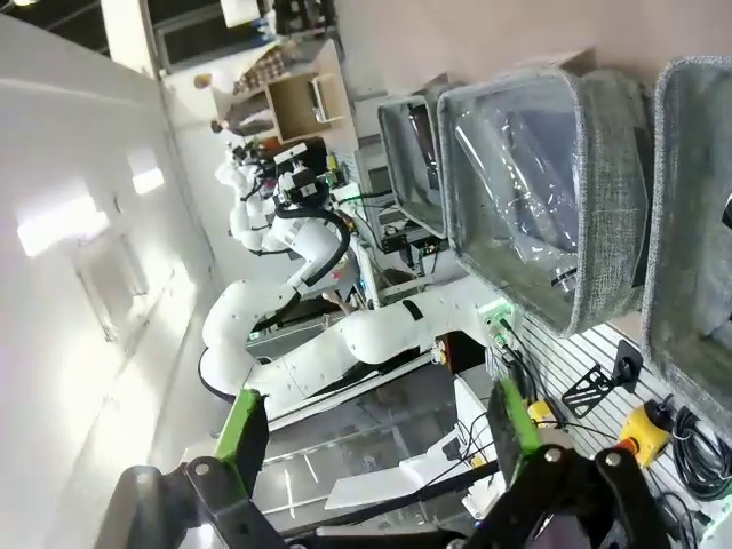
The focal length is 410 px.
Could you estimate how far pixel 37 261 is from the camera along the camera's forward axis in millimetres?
1733

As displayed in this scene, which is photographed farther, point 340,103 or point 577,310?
point 340,103

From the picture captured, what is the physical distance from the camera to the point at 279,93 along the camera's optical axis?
2350mm

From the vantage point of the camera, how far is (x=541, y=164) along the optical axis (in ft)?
1.463

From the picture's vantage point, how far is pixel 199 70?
4443 millimetres

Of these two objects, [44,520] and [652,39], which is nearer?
[652,39]

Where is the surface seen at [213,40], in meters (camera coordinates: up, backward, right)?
(3.039, -4.356, -1.928)

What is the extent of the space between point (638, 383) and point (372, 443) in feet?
11.834

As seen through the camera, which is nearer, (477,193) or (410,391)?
(477,193)

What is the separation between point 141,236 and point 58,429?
6.730 feet

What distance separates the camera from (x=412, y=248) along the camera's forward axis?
2.420m

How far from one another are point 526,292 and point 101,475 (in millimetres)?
2292

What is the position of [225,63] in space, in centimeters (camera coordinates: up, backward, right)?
(270.9, -444.5, -174.3)

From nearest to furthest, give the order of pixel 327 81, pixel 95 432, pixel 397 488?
pixel 397 488 → pixel 95 432 → pixel 327 81

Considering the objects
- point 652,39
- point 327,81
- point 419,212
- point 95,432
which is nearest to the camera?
point 652,39

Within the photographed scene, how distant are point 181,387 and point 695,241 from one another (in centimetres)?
357.1

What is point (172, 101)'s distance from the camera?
4524 millimetres

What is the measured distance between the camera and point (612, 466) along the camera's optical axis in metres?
0.081

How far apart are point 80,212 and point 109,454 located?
1564 mm

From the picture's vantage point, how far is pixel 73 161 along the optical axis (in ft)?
7.497

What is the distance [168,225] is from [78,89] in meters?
1.757

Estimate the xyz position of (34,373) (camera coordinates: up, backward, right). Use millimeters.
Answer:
(-437, -1505, -1594)

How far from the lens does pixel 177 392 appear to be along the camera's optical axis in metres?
3.107
